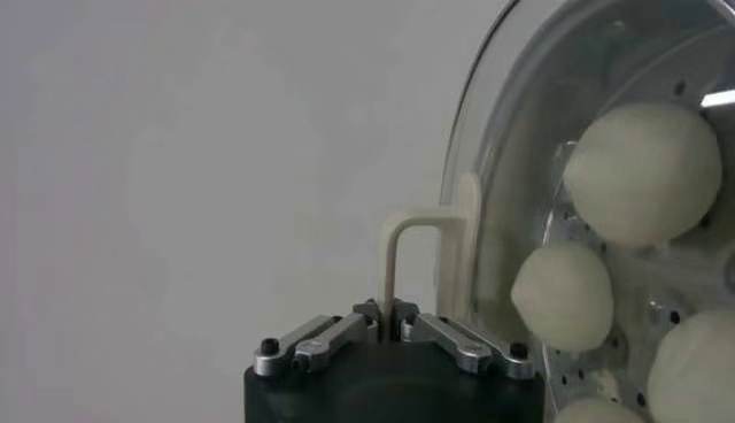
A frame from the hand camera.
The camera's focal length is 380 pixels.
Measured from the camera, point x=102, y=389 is 556 millimetres away.
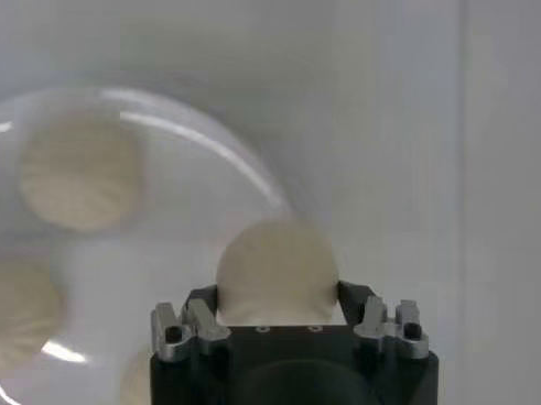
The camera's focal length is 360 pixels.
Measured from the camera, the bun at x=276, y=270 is 226 millimetres away.
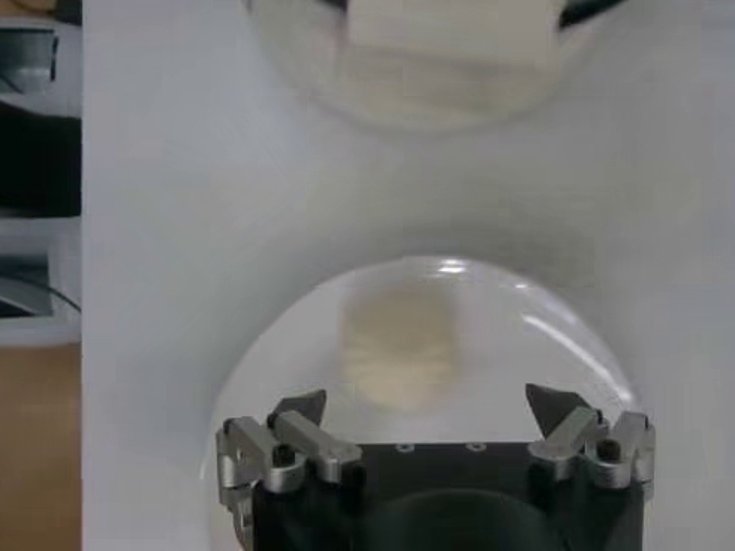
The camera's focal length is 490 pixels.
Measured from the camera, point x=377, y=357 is 357 millimetres away.
